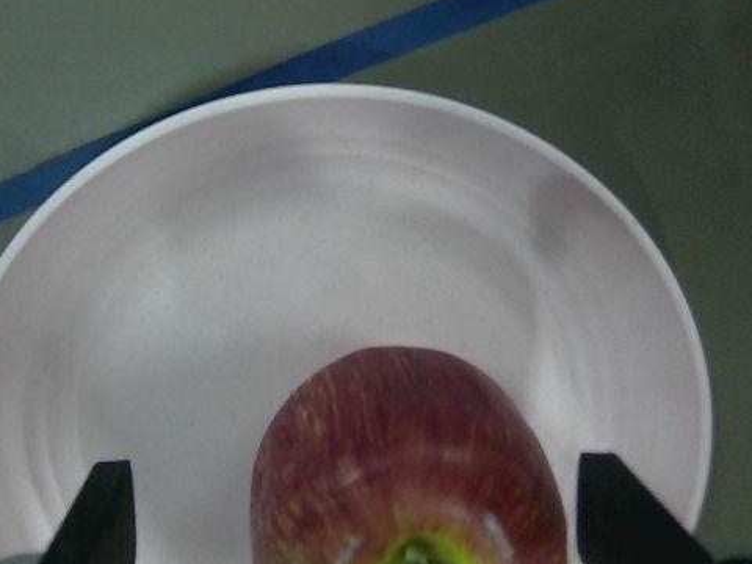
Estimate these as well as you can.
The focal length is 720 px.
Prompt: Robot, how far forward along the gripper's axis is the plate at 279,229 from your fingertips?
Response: About 0.041 meters.

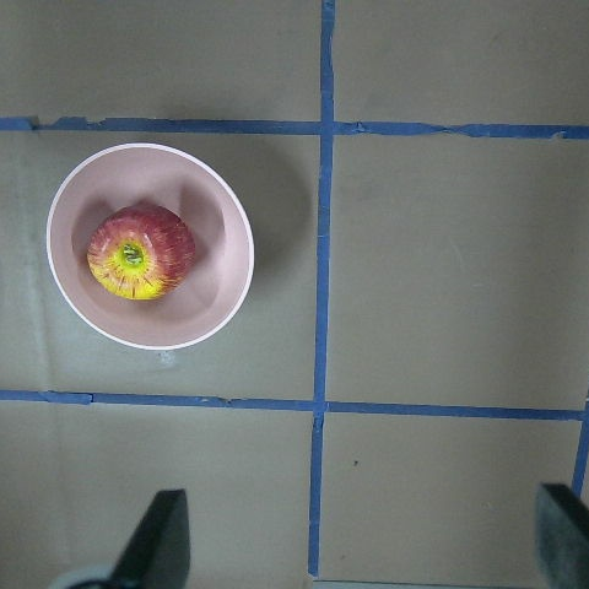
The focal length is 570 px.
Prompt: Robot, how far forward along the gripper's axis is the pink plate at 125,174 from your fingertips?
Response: About 0.284 meters.

